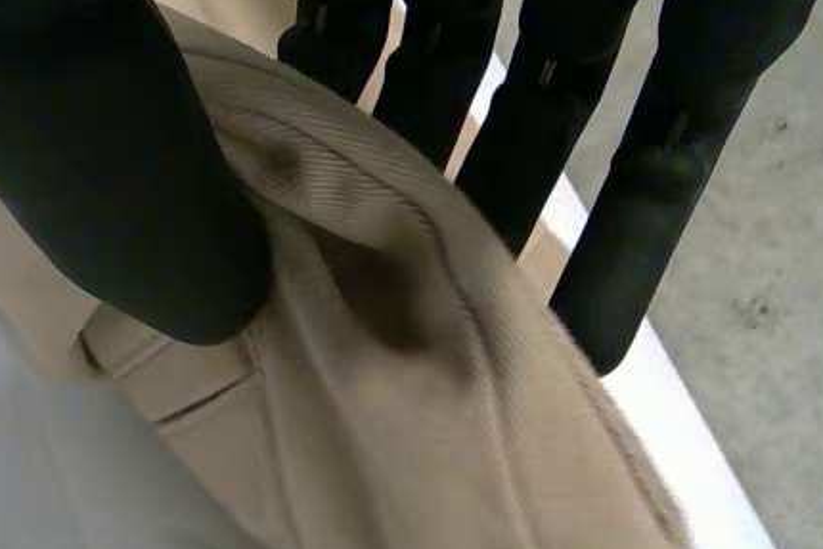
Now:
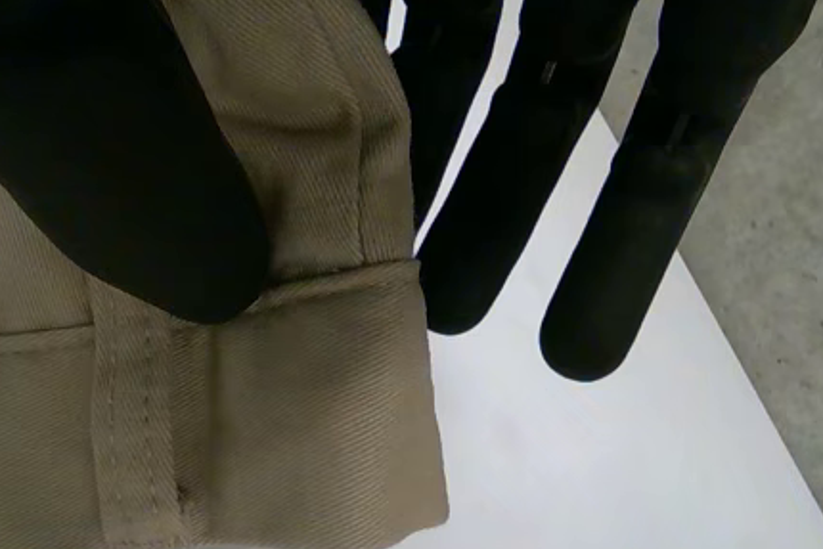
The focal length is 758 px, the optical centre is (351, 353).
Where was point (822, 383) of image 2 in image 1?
[734, 359]
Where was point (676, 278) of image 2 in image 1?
hidden
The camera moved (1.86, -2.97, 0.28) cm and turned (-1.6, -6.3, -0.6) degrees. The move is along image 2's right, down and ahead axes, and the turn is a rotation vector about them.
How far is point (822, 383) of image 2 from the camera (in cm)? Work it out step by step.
Match in image 1: (734, 359)
Lens distortion: small
With the camera's turn undone = (734, 359) rotated by (1.6, 6.3, 0.6) degrees = (845, 342)
Shift in y = 342 - 383 = -41 px
Pixels from centre = 342 - 353 = -11 px
Depth = (focal length × move down - pixels from centre × move ahead) / shift = (758 × (-2.97) - (-11) × 0.28) / (-41) = (-2251.26 - (-3.08)) / (-41) = -2248.18 / (-41) = 54.8 cm
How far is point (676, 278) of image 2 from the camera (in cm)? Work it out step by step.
Match in image 1: hidden, so can't triangulate
Depth by eye ≈ 56.8 cm
